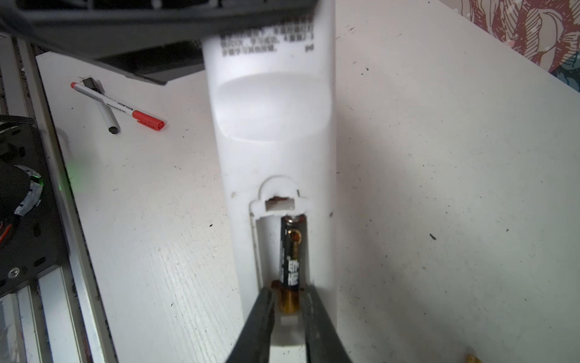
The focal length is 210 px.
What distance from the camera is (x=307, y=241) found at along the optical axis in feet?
0.29

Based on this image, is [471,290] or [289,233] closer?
[289,233]

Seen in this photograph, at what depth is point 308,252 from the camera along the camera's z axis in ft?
0.29

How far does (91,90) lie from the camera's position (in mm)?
289

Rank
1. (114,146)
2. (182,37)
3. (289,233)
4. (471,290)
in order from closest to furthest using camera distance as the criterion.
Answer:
(182,37)
(289,233)
(471,290)
(114,146)

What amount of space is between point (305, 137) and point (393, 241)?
213 millimetres

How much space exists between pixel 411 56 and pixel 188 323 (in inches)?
18.91

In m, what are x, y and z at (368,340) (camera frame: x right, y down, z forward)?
(0.076, 0.144, 0.205)

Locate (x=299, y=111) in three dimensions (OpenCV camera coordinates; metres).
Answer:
(0.004, -0.024, 0.076)

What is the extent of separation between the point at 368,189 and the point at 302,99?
215mm

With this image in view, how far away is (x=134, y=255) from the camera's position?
22.7 cm

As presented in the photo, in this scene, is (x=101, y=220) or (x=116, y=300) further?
(x=101, y=220)

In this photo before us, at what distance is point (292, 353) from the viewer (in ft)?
0.65

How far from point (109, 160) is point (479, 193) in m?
0.48

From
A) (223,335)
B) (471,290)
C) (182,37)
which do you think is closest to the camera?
(182,37)

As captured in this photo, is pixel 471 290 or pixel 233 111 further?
pixel 471 290

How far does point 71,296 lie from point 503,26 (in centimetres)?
76.5

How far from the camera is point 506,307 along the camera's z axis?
0.718 feet

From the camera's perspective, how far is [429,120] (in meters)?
0.31

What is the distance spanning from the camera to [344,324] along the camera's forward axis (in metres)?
0.21

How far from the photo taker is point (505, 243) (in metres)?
0.24

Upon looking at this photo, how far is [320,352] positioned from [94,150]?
0.35 meters

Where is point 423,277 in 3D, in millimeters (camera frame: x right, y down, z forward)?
(144, 97, 227)
